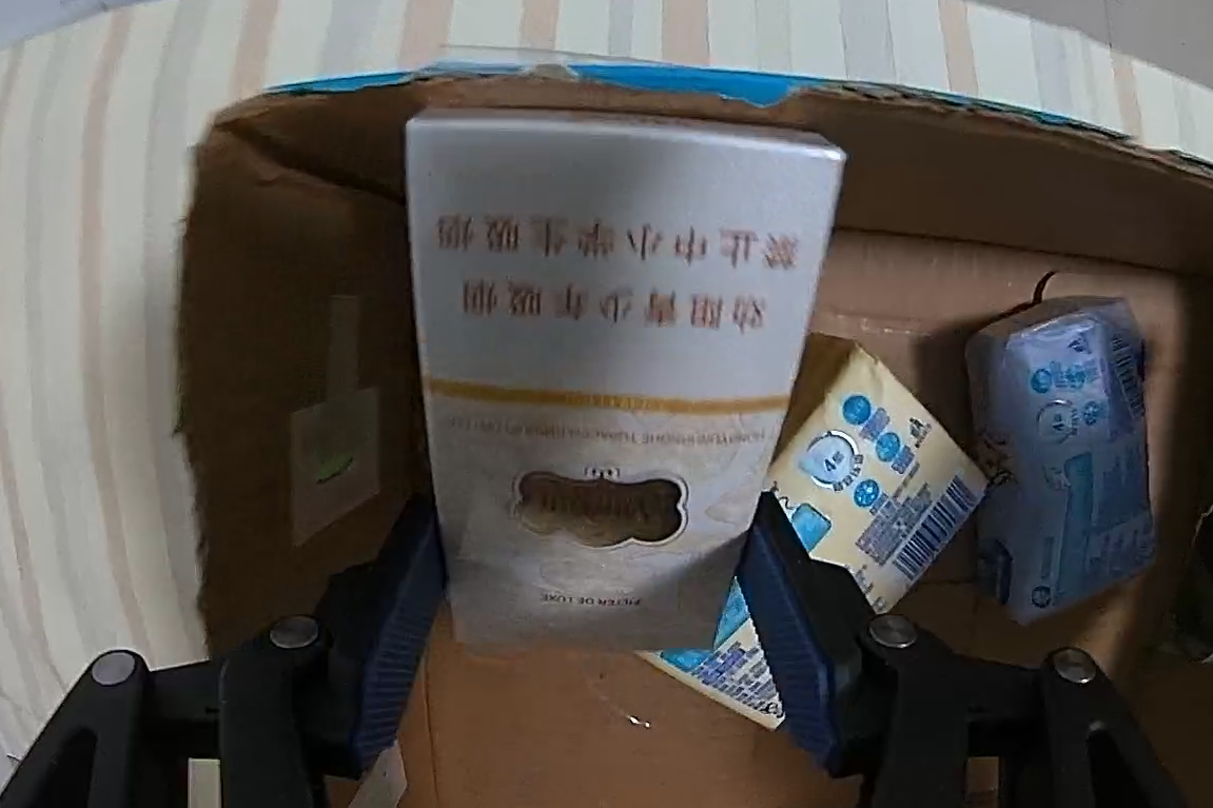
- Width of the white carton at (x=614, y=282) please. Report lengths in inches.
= 2.0
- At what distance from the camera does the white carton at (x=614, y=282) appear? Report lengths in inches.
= 3.2
